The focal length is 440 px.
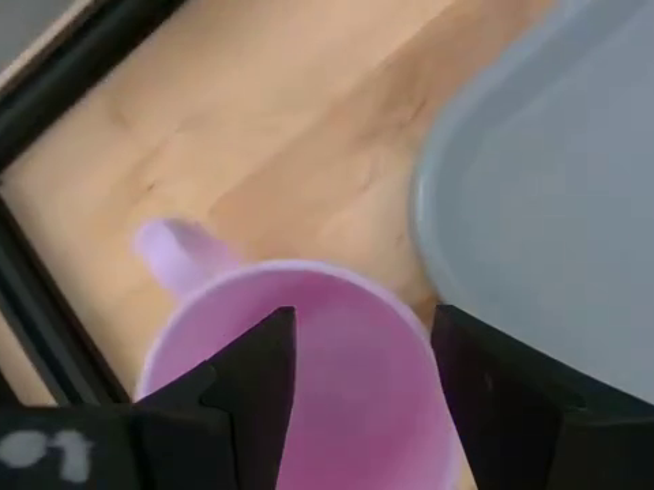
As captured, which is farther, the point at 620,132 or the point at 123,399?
the point at 123,399

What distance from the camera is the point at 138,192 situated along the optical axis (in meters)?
0.23

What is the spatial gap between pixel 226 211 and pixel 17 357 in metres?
0.13

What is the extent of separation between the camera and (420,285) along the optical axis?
19.7 centimetres

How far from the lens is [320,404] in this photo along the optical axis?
0.20m

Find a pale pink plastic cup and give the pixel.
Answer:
[300,357]

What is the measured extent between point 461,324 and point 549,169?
0.419 feet

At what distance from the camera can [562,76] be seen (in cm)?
19.1

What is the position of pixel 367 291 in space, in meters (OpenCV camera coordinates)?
(0.017, 0.020, 0.191)

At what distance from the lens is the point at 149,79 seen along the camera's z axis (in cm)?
22.8

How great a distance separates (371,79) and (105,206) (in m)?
0.15

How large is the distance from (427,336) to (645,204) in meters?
0.10

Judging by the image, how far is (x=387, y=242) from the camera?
0.20 m

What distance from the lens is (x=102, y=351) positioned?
0.725ft

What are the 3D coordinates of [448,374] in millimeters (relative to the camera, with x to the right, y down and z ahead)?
(26, 28, 94)

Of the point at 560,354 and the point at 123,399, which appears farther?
the point at 123,399

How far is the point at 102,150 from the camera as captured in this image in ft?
0.76
